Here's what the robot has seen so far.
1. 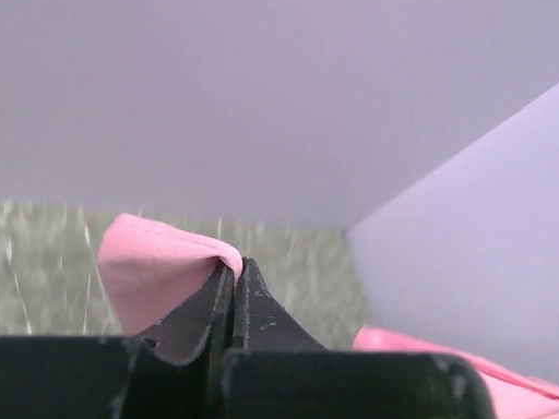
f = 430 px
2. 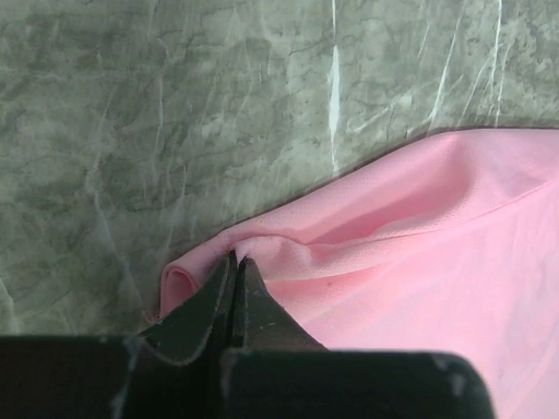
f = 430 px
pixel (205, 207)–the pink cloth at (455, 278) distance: 162 mm
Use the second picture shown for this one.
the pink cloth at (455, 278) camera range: 242 mm
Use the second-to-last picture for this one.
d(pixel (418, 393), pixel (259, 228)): 777 mm
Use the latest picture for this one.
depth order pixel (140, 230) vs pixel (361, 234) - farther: pixel (361, 234)
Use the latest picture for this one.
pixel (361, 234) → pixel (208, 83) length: 93 mm
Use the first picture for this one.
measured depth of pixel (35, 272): 505 mm
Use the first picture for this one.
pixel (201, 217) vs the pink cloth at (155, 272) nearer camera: the pink cloth at (155, 272)
